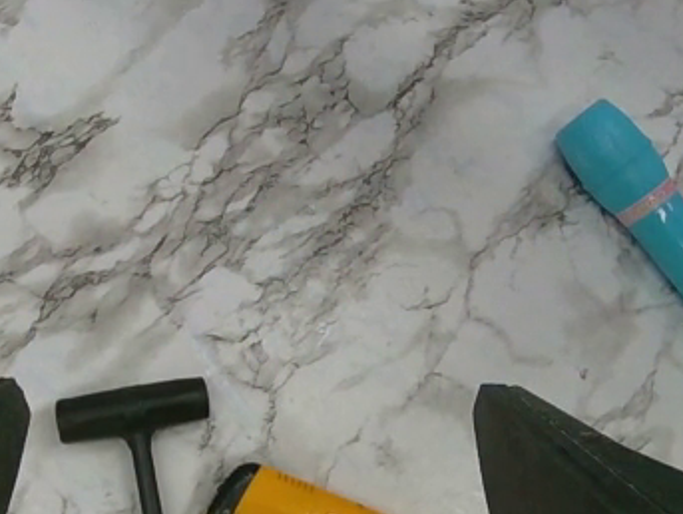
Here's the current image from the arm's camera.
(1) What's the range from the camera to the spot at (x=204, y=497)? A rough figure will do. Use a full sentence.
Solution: In this image, the depth of the spot at (x=204, y=497) is roughly 38 cm.
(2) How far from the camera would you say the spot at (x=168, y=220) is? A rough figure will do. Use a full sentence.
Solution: Relative to the camera, the spot at (x=168, y=220) sits at a depth of 42 cm.
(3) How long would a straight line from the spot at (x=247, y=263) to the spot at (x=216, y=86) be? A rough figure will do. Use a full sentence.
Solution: Going straight from the spot at (x=247, y=263) to the spot at (x=216, y=86) covers 11 cm.
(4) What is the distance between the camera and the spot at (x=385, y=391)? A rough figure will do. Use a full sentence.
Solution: From the viewpoint of this photo, the spot at (x=385, y=391) is 42 cm away.
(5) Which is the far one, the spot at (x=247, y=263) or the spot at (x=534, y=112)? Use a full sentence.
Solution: Out of the spot at (x=247, y=263) and the spot at (x=534, y=112), the one further from the camera is the spot at (x=534, y=112).
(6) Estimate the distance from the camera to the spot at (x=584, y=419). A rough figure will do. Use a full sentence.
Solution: From the viewpoint of this photo, the spot at (x=584, y=419) is 45 cm away.
